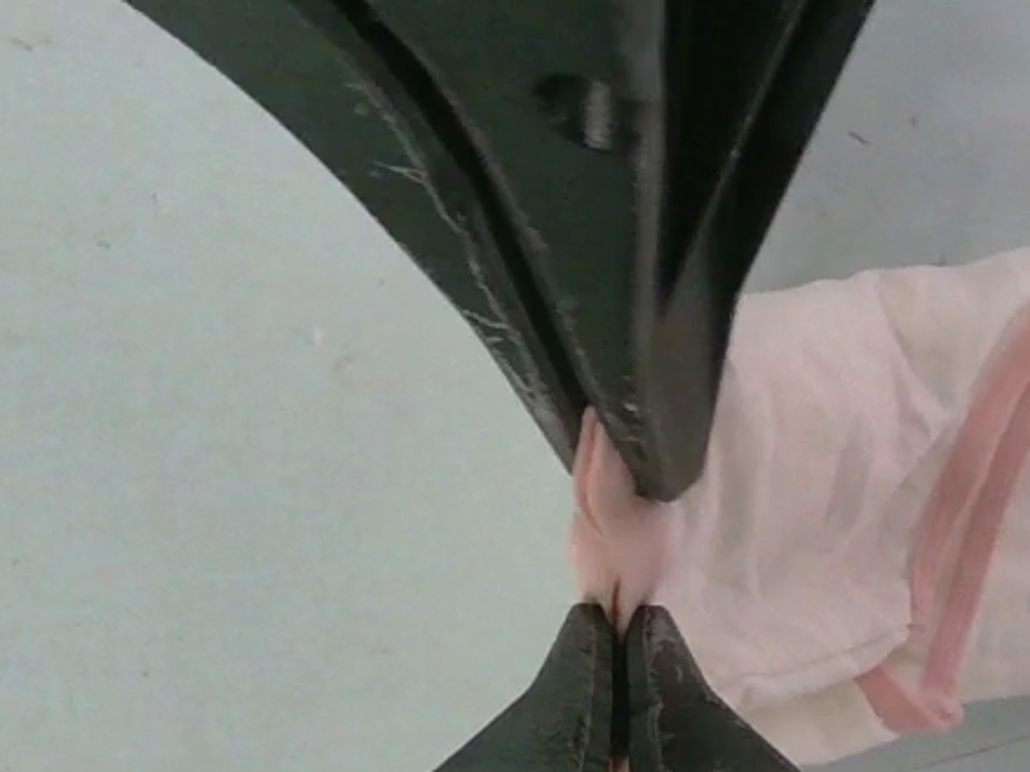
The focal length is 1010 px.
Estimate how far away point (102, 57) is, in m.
0.169
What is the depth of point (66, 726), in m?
0.167
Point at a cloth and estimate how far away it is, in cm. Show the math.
Location: (932, 547)
Endpoints: (829, 283), (953, 723)
Apparent span = sqrt((953 - 829)**2 + (723 - 283)**2) = 457 px
True span ~ 10.1 cm
Depth = focal length * true span / apparent span = 1010 * 10.1 / 457 = 22.3 cm
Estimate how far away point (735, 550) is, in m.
0.198
